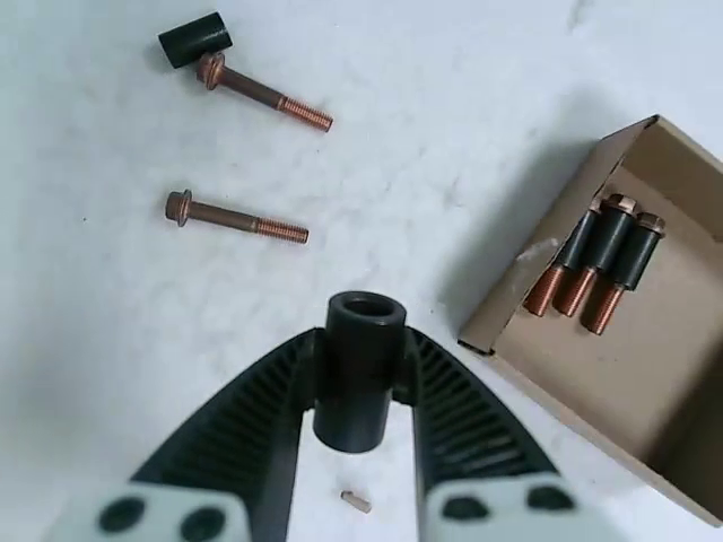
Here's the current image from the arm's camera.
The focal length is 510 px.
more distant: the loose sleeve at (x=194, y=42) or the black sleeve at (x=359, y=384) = loose sleeve
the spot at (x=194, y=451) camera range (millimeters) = 91
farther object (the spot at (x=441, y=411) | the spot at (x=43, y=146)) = spot at (x=43, y=146)
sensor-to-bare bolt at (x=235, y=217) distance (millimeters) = 265
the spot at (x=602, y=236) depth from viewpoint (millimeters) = 278
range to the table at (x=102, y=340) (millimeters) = 267
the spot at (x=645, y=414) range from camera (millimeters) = 296
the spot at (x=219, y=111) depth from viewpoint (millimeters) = 275
